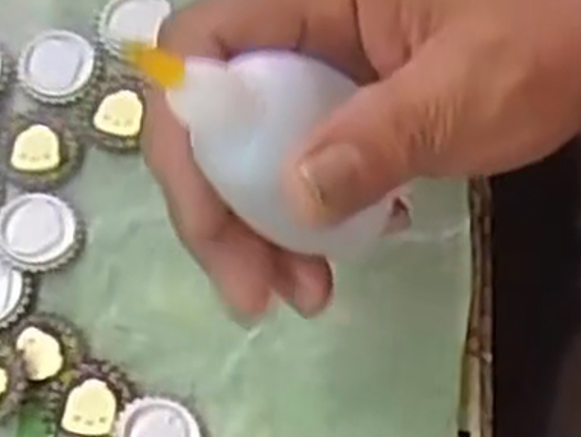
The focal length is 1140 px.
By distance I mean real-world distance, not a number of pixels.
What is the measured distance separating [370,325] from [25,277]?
111mm

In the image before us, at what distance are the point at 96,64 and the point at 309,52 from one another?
0.435 feet

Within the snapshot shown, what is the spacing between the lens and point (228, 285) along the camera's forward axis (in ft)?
0.935

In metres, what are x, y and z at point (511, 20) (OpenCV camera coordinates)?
(0.055, -0.049, 0.286)

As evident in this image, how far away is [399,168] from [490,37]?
0.044m

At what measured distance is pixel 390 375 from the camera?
0.363 meters

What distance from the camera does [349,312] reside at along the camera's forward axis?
36.6cm

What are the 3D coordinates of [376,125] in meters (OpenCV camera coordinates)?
(0.019, -0.021, 0.259)

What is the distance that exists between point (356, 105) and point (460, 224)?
0.406 feet

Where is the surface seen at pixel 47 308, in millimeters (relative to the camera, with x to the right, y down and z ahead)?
(-78, 29, 366)

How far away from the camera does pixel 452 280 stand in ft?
1.231

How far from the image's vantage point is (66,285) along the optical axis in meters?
0.370

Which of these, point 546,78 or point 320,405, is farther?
point 320,405

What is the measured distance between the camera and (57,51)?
0.390 meters

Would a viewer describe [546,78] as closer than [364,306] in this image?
Yes

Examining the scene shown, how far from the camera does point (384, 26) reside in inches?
11.24

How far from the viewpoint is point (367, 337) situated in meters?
0.365

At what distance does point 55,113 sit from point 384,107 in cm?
15.9

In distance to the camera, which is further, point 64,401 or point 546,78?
point 64,401

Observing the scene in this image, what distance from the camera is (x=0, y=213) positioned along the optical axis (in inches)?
14.52

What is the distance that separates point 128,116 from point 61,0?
0.182ft
